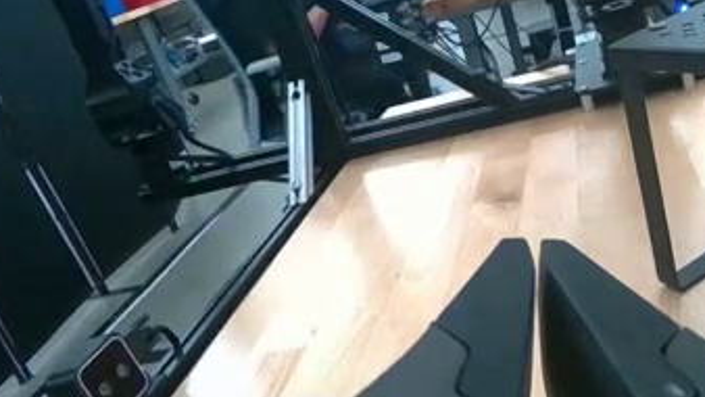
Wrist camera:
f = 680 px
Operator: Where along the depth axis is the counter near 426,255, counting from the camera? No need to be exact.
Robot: About 55 centimetres
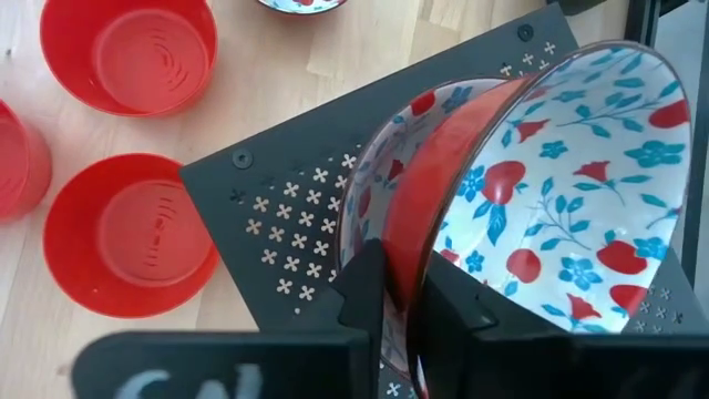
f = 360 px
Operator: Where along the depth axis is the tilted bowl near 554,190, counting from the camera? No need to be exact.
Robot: About 15 centimetres
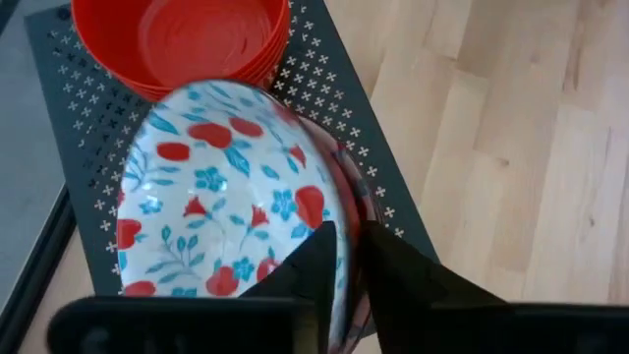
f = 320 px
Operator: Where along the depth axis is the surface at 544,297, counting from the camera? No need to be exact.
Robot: About 38 centimetres
